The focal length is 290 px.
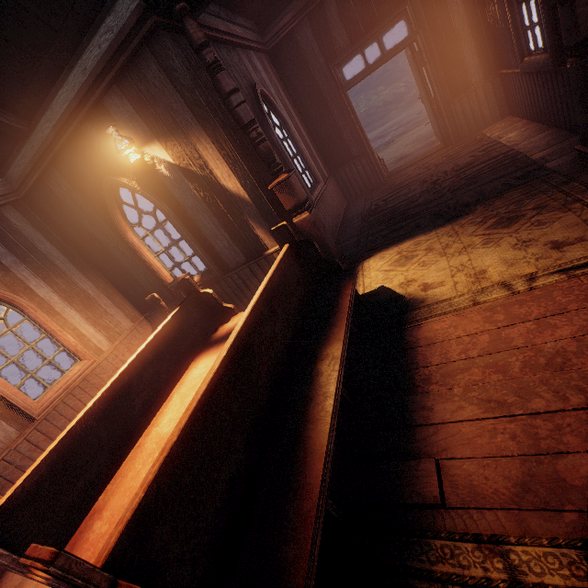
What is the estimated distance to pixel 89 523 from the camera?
7.64ft

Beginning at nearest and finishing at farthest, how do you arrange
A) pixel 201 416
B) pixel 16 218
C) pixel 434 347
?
pixel 201 416 < pixel 434 347 < pixel 16 218

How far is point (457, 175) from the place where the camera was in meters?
5.05

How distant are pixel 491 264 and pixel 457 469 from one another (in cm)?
198

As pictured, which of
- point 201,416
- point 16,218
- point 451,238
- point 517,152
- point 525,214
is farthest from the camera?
point 16,218

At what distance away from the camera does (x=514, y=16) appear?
14.2ft

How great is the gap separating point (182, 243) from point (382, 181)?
25166 millimetres

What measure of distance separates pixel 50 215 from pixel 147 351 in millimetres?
4042

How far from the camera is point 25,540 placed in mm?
2105

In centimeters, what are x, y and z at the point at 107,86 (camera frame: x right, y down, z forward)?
(-239, -265, 376)

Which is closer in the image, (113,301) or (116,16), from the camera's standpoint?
(116,16)

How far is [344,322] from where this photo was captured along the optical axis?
255 centimetres

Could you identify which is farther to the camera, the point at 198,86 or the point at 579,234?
the point at 198,86

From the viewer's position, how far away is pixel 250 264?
4859 millimetres

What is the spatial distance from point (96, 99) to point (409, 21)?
5766mm

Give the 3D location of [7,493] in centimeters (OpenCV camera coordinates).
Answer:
(-207, 145, 213)

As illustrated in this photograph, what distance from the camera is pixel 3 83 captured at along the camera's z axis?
392 cm

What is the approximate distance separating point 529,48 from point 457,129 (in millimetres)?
1957

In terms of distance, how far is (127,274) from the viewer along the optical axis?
18.9 feet

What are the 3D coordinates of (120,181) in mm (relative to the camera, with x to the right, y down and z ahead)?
(-2655, -1726, 4508)

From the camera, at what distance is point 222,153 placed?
397 cm

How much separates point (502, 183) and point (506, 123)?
2.97 metres
